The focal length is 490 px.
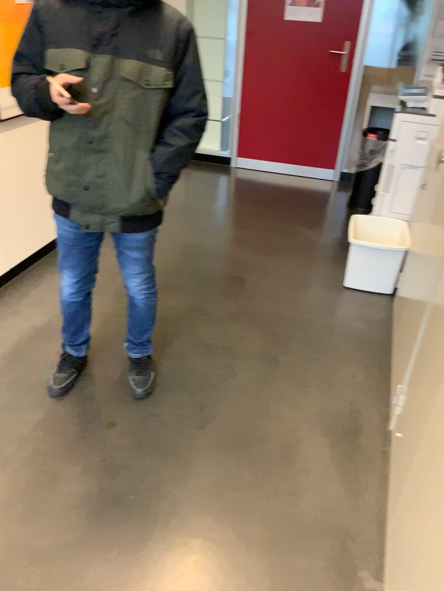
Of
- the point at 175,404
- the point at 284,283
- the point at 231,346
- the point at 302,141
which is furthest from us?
the point at 302,141

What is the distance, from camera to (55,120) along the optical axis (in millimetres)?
1554

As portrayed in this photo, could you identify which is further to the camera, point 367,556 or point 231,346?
point 231,346

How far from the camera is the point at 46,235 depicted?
2.89 meters

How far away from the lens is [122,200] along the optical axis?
5.01 ft

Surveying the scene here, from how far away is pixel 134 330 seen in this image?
2.05 m

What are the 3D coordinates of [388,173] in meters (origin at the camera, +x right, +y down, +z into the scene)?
(1.04, -0.72, 3.06)

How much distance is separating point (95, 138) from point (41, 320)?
1257 millimetres

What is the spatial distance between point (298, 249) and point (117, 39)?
2.10 m

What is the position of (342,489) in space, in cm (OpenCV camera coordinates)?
(42, 69, 169)

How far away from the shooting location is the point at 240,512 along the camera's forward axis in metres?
1.59

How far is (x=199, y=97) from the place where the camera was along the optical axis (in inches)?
60.0

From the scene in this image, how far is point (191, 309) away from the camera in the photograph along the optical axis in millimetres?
2615

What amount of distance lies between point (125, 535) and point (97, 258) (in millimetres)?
1652

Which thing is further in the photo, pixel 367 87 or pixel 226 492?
pixel 367 87

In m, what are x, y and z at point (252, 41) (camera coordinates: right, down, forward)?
(0.26, -2.12, 4.19)

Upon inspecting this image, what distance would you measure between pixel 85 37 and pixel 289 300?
68.0 inches

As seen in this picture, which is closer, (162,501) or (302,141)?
(162,501)

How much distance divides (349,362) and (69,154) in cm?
152

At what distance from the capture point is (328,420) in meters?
1.97

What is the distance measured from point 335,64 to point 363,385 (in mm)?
3029

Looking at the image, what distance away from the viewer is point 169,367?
2.21 meters

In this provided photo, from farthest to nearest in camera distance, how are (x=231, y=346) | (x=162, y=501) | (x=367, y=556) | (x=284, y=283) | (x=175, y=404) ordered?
(x=284, y=283)
(x=231, y=346)
(x=175, y=404)
(x=162, y=501)
(x=367, y=556)
